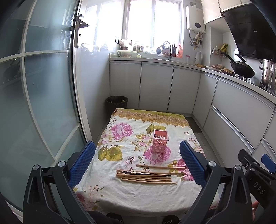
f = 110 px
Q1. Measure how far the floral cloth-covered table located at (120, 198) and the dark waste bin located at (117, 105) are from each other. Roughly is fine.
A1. 93 cm

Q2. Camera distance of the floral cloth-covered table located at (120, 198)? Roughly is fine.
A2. 30 cm

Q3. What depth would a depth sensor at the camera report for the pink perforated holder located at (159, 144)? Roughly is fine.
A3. 51 cm

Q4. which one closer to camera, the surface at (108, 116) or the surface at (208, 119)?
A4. the surface at (208, 119)

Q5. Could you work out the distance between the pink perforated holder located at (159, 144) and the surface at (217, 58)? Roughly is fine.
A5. 174 cm

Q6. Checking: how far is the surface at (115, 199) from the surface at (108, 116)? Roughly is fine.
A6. 114 cm

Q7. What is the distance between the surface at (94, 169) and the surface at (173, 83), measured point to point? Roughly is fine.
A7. 127 cm

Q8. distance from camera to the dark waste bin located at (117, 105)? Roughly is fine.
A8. 113 cm

